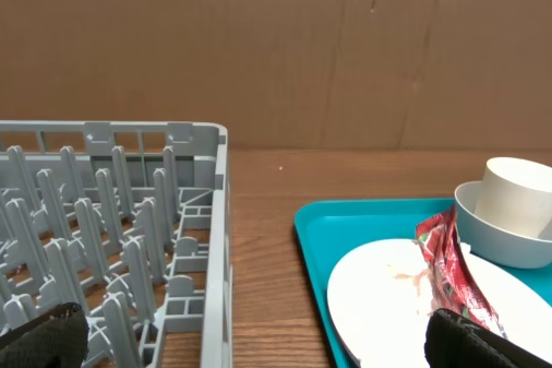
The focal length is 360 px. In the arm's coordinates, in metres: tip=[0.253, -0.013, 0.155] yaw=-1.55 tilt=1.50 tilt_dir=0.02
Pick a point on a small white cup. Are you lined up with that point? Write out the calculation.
Small white cup: pixel (527, 189)
Spot straight below the gripper: below the picture
Offset right in the picture ~ 0.258 m
Offset up in the picture ~ 0.227 m
Picture right, in the arm's axes = (cos(yaw), sin(yaw)) = (cos(-1.55), sin(-1.55)) = (0.021, -1.000)
Picture up, in the arm's axes = (-sin(yaw), cos(yaw)) = (1.000, 0.021)
Move = offset right * picture right + offset up * picture up = 0.258 * (0.021, -1.000) + 0.227 * (1.000, 0.021) = (0.232, -0.253) m
Target = tip + move = (0.253, -0.013) + (0.232, -0.253) = (0.485, -0.266) m
Length of the move = sqrt(0.232**2 + (-0.253)**2) = 0.343 m
Lined up (within 0.02 m)? 0.343 >= 0.02, so no
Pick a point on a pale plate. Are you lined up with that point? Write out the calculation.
Pale plate: pixel (378, 321)
Spot straight below the gripper: below the picture
Offset right in the picture ~ 0.104 m
Offset up in the picture ~ 0.131 m
Picture right, in the arm's axes = (cos(yaw), sin(yaw)) = (cos(-1.55), sin(-1.55)) = (0.021, -1.000)
Picture up, in the arm's axes = (-sin(yaw), cos(yaw)) = (1.000, 0.021)
Move = offset right * picture right + offset up * picture up = 0.104 * (0.021, -1.000) + 0.131 * (1.000, 0.021) = (0.133, -0.101) m
Target = tip + move = (0.253, -0.013) + (0.133, -0.101) = (0.386, -0.114) m
Length of the move = sqrt(0.133**2 + (-0.101)**2) = 0.167 m
Lined up (within 0.02 m)? 0.167 >= 0.02, so no
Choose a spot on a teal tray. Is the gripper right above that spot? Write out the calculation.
Teal tray: pixel (338, 224)
Spot straight below the gripper: below the picture
Offset right in the picture ~ 0.102 m
Offset up in the picture ~ 0.283 m
Picture right, in the arm's axes = (cos(yaw), sin(yaw)) = (cos(-1.55), sin(-1.55)) = (0.021, -1.000)
Picture up, in the arm's axes = (-sin(yaw), cos(yaw)) = (1.000, 0.021)
Move = offset right * picture right + offset up * picture up = 0.102 * (0.021, -1.000) + 0.283 * (1.000, 0.021) = (0.285, -0.096) m
Target = tip + move = (0.253, -0.013) + (0.285, -0.096) = (0.538, -0.109) m
Length of the move = sqrt(0.285**2 + (-0.096)**2) = 0.301 m
Lined up (within 0.02 m)? 0.301 >= 0.02, so no
